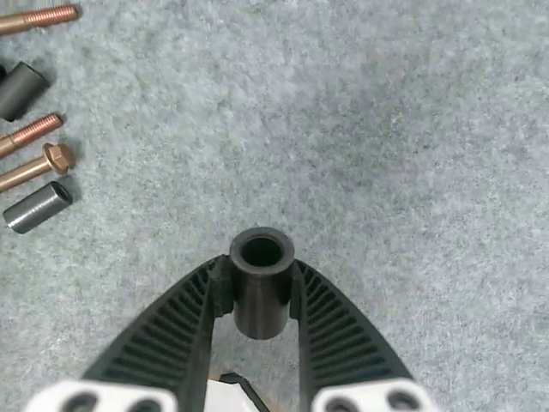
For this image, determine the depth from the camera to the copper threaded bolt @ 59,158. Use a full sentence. From where the picture was taken, the copper threaded bolt @ 59,158 is about 23.5 centimetres away.
